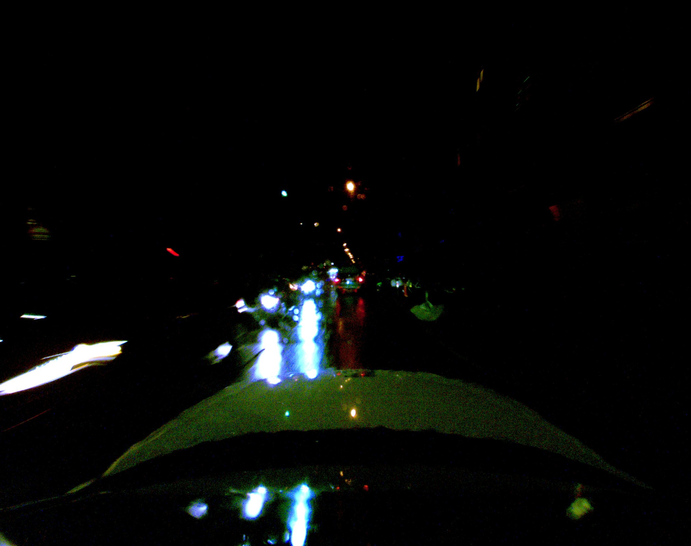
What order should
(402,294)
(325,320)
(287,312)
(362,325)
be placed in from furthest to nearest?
(402,294), (287,312), (325,320), (362,325)

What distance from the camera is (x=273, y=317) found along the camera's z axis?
7847 mm

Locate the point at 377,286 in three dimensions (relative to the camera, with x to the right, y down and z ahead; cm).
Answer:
(173, 99, 1673)

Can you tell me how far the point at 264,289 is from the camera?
790cm

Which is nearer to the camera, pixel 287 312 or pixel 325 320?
pixel 325 320

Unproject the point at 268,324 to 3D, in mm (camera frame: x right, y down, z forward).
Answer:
(-2237, 1422, 7056)

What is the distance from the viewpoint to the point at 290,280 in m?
9.25

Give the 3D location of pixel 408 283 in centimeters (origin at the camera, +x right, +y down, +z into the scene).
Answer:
(327, 67, 1461)

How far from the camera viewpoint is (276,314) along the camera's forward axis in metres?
8.20

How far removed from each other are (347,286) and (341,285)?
1.40 ft

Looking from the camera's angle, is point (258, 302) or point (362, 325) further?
point (258, 302)

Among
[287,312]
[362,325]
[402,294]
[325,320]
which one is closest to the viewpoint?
[362,325]

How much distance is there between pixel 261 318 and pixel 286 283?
1809 mm

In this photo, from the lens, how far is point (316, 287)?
50.2ft

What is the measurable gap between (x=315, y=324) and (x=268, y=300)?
1.77 m

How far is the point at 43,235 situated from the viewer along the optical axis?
14035mm

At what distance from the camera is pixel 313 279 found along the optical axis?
14630 mm

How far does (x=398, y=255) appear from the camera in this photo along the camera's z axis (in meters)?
48.2

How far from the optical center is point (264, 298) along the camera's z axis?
25.3ft

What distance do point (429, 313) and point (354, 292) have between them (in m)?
8.99

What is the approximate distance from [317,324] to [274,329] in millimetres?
1185

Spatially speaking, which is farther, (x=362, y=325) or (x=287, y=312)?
(x=287, y=312)

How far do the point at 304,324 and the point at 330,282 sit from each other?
32.3ft
